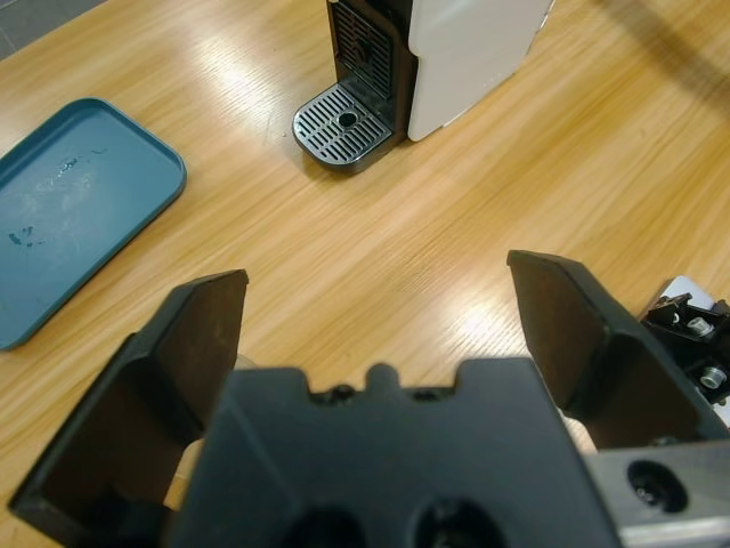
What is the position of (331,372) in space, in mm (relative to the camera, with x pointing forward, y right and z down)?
(286, -35, 65)

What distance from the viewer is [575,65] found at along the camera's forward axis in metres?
0.399

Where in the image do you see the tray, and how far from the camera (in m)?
(67, 210), 0.316 m

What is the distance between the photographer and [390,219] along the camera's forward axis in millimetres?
330

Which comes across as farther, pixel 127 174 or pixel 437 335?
pixel 127 174

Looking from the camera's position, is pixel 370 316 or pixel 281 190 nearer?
pixel 370 316

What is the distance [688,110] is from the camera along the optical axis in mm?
387

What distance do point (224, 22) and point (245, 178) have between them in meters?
0.220

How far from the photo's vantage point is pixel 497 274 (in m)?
0.317

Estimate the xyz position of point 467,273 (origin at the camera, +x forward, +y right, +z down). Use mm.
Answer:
(317, 88, -21)

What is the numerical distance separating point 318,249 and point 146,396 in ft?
0.814

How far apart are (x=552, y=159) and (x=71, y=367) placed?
49.2cm

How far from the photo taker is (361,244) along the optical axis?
0.321m

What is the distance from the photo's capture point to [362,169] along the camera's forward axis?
339mm

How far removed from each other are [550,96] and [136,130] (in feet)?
1.469

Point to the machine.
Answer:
(456, 57)

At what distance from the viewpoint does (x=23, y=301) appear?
29.0 centimetres

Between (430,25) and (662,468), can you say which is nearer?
(662,468)

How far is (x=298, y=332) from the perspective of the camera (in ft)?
0.966
